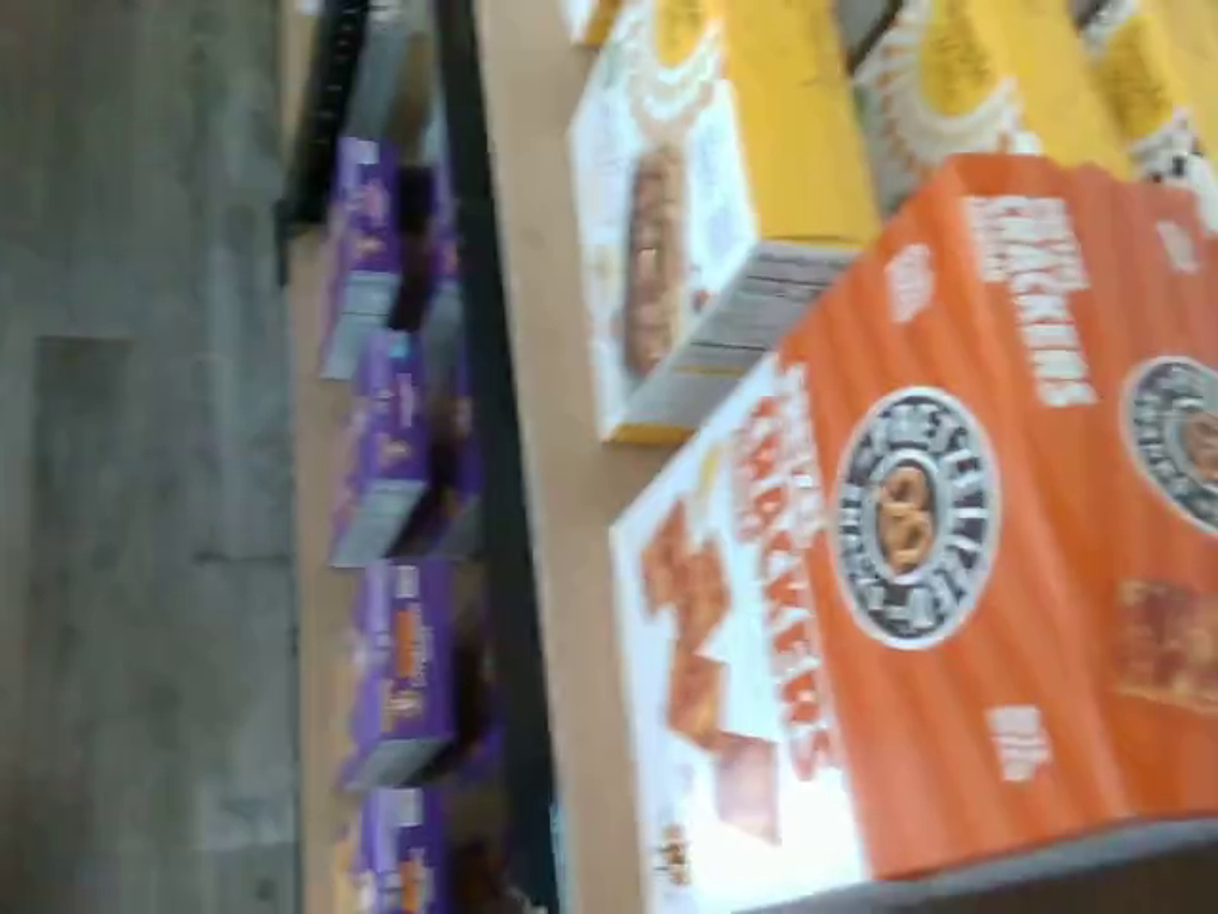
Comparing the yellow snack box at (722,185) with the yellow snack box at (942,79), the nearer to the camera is the yellow snack box at (722,185).
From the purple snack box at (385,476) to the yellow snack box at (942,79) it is 57.8 centimetres.
